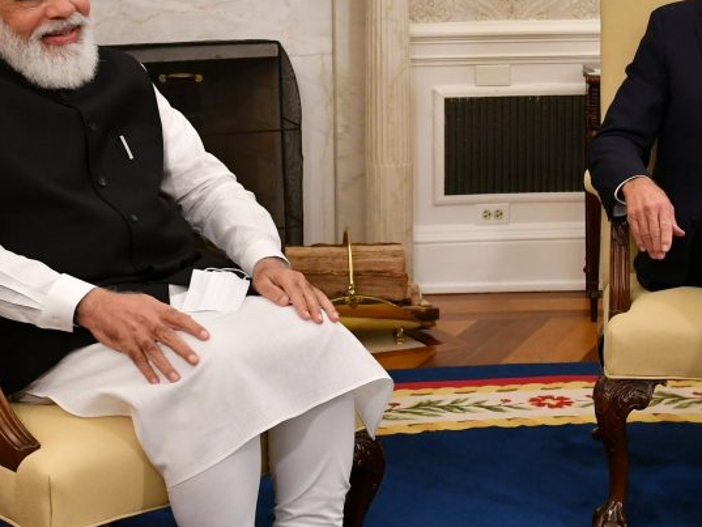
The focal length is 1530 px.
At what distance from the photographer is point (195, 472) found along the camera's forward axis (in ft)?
7.52

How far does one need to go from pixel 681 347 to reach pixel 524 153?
7.97 ft

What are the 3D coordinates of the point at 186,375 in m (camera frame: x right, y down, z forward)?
(-0.25, 0.17, 2.34)

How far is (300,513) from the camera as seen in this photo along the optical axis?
2.46m

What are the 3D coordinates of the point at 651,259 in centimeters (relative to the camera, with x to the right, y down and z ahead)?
(64, -1, 325)

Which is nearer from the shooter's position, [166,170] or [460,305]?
[166,170]

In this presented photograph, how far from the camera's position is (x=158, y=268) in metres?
2.67

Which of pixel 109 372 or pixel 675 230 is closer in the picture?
pixel 109 372

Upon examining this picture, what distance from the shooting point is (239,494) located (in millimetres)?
2345

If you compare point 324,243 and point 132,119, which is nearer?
point 132,119

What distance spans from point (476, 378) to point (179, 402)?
6.60ft

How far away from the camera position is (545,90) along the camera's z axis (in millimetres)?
5302

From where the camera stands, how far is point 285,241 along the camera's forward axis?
511 cm

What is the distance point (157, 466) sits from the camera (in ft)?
7.59

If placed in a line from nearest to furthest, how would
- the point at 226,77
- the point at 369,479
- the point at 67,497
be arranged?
1. the point at 67,497
2. the point at 369,479
3. the point at 226,77

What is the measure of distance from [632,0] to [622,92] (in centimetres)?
30

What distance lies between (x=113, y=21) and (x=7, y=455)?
9.32 feet

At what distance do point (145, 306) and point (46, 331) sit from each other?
203 mm

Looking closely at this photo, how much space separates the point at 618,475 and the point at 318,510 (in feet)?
2.87

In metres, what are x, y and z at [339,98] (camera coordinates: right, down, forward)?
(-0.04, -0.56, 5.18)

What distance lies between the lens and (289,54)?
5.12 m

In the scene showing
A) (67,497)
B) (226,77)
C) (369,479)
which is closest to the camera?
(67,497)

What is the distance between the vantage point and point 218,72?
16.3 ft
